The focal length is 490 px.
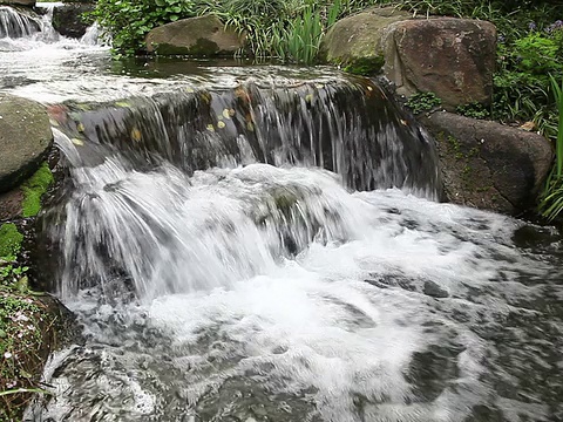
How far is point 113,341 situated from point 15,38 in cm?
874

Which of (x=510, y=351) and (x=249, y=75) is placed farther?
(x=249, y=75)

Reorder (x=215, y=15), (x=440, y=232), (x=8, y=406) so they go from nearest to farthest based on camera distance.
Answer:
(x=8, y=406), (x=440, y=232), (x=215, y=15)

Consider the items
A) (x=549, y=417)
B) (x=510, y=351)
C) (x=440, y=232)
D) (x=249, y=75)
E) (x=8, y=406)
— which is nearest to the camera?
(x=8, y=406)

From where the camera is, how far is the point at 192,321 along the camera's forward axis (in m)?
2.74

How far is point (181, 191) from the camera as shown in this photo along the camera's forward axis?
3509mm

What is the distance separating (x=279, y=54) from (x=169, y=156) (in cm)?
367

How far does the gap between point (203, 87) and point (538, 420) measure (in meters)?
3.47

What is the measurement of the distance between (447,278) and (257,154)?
1910 millimetres

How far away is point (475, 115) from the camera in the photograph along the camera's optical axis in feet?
16.5

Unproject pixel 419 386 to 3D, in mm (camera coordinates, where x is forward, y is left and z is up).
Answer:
(2365, -646, -825)

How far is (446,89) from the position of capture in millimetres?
5076

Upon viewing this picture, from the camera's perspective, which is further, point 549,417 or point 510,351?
point 510,351

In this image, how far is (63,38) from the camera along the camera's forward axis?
9938 millimetres

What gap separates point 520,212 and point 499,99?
1.29 m

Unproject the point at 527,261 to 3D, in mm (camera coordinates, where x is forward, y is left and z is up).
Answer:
(3749, -1804, -375)

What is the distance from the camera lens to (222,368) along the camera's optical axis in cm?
237

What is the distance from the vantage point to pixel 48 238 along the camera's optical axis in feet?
8.86

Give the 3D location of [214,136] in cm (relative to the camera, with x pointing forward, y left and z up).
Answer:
(417, 58, 63)

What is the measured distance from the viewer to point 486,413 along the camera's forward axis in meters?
2.24

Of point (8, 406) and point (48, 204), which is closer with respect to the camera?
point (8, 406)

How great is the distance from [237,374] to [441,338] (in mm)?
1154

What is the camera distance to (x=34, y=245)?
8.73ft
